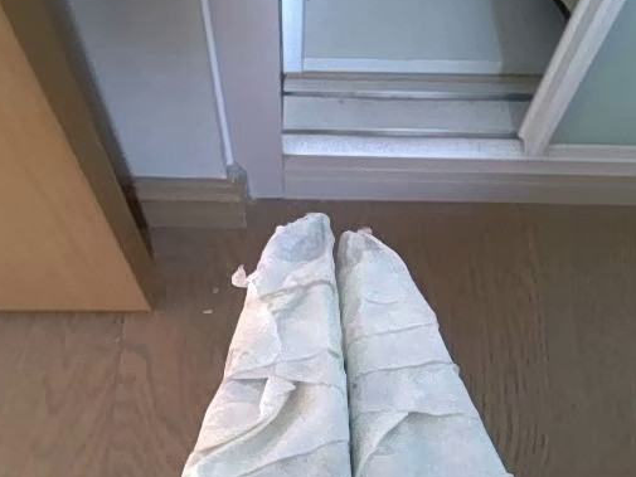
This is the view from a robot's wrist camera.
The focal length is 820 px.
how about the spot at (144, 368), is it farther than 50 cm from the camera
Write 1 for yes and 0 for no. 1
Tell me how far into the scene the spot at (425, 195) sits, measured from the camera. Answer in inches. 32.8 in
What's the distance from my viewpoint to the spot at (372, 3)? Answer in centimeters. 84.2 cm
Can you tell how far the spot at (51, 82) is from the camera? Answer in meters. 0.445 m
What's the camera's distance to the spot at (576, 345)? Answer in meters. 0.784 m
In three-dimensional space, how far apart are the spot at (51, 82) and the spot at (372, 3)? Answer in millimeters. 468 mm
